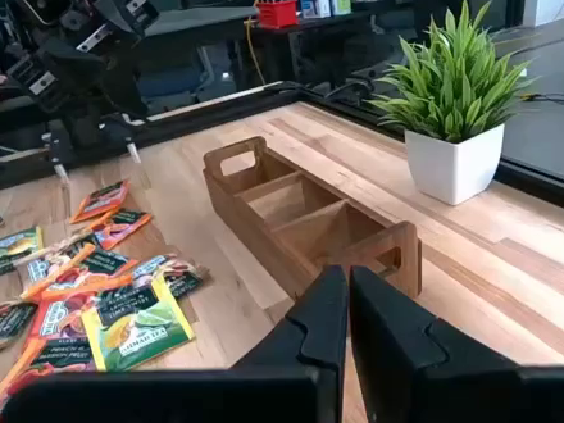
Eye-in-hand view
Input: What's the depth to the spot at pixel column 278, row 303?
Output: 31.9 cm
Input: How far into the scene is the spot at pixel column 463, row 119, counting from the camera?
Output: 34.2 cm
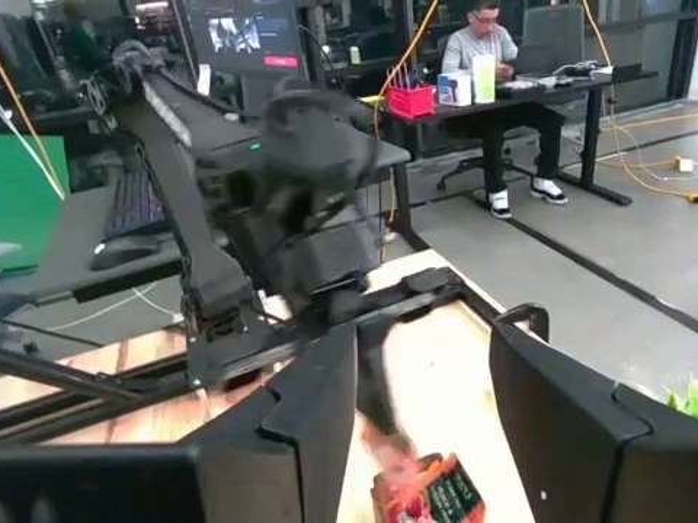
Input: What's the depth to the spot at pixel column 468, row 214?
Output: 308.0 cm
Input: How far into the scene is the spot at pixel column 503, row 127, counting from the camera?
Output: 277.9 cm
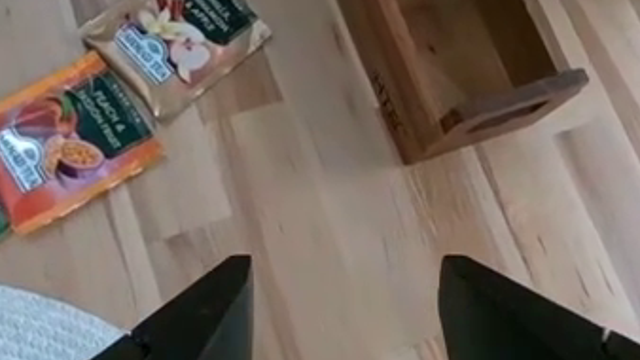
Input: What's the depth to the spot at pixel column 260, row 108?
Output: 31.3 cm
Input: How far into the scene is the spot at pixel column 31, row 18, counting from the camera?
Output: 30.4 cm
